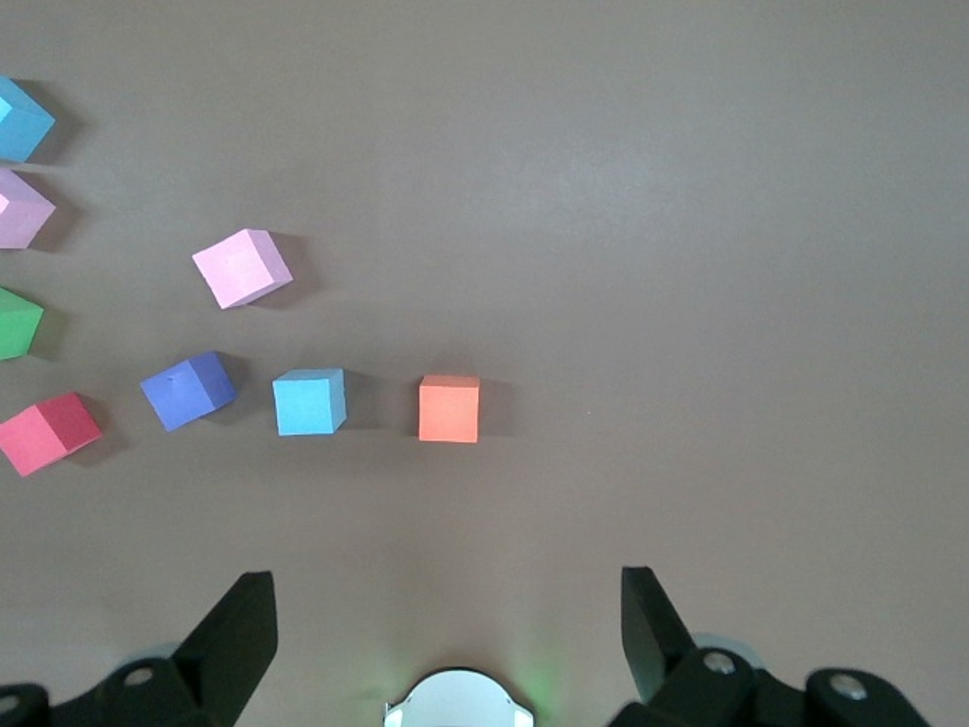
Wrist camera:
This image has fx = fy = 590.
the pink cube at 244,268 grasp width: 0.076 m
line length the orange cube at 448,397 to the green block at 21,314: 0.469 m
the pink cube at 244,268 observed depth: 0.588 m
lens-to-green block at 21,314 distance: 0.624 m
